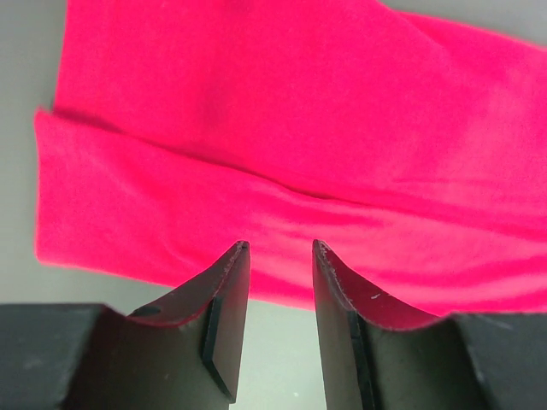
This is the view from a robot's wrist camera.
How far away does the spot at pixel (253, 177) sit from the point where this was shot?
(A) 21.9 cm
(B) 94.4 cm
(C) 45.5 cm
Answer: (A) 21.9 cm
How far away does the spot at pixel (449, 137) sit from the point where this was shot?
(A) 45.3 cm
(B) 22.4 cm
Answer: (B) 22.4 cm
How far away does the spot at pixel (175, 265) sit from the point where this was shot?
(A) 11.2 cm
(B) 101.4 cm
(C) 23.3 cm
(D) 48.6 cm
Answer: (C) 23.3 cm
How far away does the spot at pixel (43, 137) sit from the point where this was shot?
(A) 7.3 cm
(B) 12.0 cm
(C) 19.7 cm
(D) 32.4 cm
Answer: (C) 19.7 cm
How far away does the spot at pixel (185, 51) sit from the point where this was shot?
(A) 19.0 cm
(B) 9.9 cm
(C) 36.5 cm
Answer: (A) 19.0 cm
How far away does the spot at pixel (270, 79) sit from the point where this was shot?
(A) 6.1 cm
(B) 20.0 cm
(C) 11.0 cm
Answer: (B) 20.0 cm
